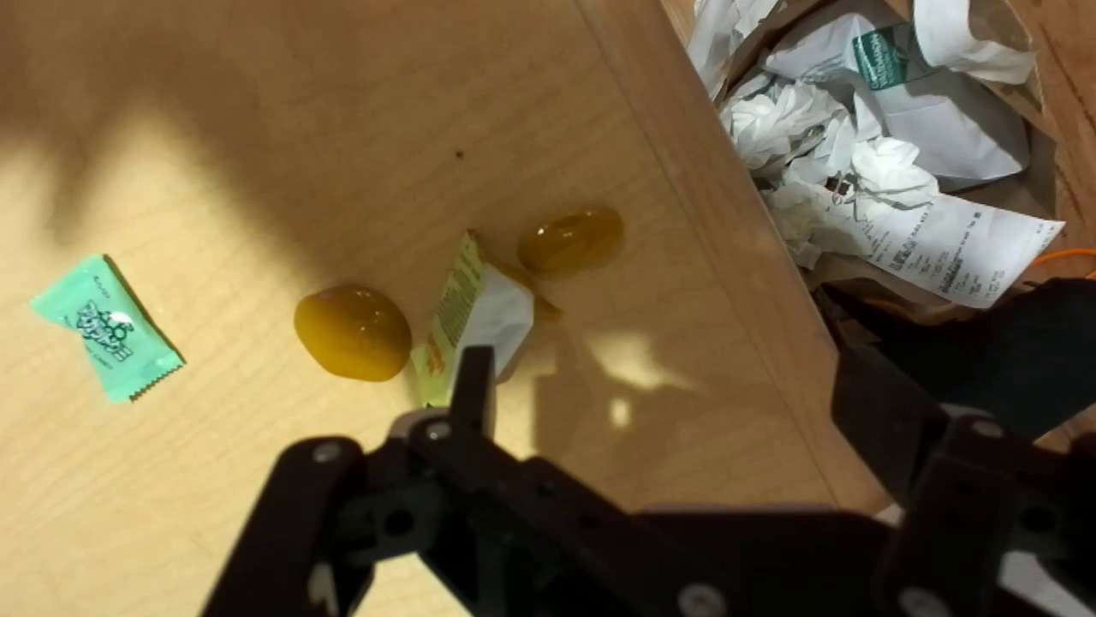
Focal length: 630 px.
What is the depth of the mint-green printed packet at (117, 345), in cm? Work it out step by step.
Physical size: about 5.6 cm
Edge pixels: (64, 277), (148, 385)
Size in pixels = sqrt((148 - 64)^2 + (385 - 277)^2) = 137 px
Depth = focal length * physical size / size in pixels = 630 * 5.6 / 137 = 25.8 cm
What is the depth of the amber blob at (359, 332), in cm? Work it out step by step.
Physical size: about 4.9 cm
Edge pixels: (294, 319), (410, 343)
Size in pixels = sqrt((410 - 294)^2 + (343 - 319)^2) = 118 px
Depth = focal length * physical size / size in pixels = 630 * 4.9 / 118 = 26.2 cm
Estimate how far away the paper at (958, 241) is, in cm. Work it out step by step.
Physical size: about 8.2 cm
Edge pixels: (945, 298), (968, 201)
Size in pixels = sqrt((968 - 945)^2 + (298 - 201)^2) = 100 px
Depth = focal length * physical size / size in pixels = 630 * 8.2 / 100 = 51.7 cm
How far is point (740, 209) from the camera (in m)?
0.213
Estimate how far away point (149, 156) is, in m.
0.254
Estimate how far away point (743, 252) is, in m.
0.215
